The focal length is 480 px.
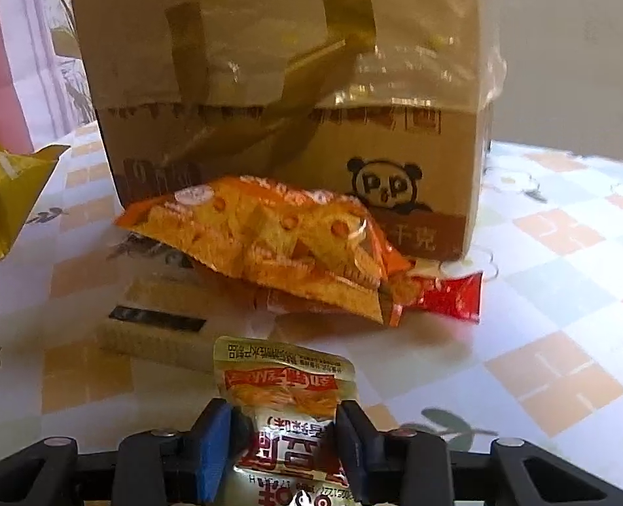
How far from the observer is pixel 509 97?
54.09 inches

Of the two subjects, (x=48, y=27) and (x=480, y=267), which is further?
(x=48, y=27)

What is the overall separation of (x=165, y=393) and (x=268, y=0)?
0.225 meters

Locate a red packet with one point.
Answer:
[449, 296]

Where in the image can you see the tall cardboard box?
(285,76)

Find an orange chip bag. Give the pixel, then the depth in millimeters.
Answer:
(279,247), 214 millimeters

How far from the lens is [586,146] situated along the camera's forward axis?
4.464 feet

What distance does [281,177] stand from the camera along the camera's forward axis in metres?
0.325

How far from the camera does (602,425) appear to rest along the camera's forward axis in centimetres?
18.7

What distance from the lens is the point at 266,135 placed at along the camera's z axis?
0.296 m

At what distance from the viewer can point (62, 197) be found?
0.471m

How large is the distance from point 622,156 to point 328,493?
162.1cm

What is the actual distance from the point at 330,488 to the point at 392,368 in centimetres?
12.8

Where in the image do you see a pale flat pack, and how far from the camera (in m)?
(161,328), 0.247 m

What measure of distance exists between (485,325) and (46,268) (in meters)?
0.321

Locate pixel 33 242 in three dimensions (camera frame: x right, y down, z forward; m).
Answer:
(-0.249, -0.013, 0.390)

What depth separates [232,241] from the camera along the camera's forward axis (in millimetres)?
216

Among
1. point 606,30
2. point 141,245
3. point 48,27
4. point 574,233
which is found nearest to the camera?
point 574,233

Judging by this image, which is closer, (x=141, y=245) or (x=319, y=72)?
(x=319, y=72)

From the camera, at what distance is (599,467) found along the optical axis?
16.9cm

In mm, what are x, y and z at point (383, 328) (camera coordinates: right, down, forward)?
(39, 40, 260)
